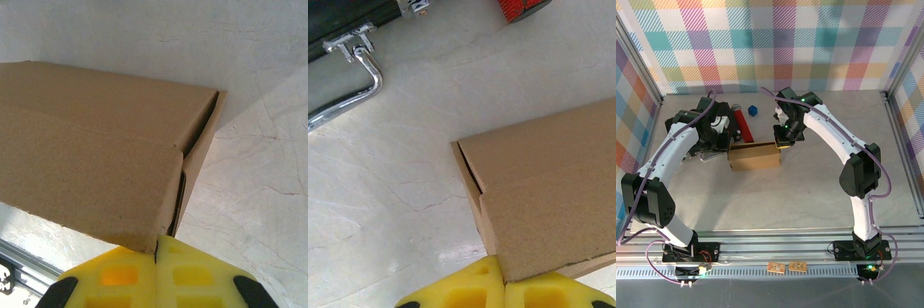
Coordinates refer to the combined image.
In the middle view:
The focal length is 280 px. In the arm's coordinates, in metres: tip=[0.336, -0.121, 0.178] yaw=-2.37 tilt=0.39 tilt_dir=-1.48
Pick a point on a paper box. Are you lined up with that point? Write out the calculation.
Paper box: pixel (598, 188)
Spot straight below the gripper: (460, 181)
Error right in the picture ≈ 0.041 m
Error up in the picture ≈ 0.025 m (measured in the arm's xy plane; from this camera angle, the point appears below the landing spot)
Picture right, in the arm's axes = (cos(yaw), sin(yaw)) = (cos(-2.37), sin(-2.37)) = (-0.717, -0.697)
Picture up, in the arm's axes = (-sin(yaw), cos(yaw)) = (0.697, -0.717)
Move = error right × picture right + error up × picture up = 0.041 × (-0.717, -0.697) + 0.025 × (0.697, -0.717) = (-0.012, -0.047) m
New position = tip + move = (0.336, -0.121) + (-0.012, -0.047) = (0.324, -0.168) m
Length of the move = √((-0.012)² + (-0.047)²) = 0.049 m
Lined up (within 0.02 m)? 0.049 ≥ 0.02, so no
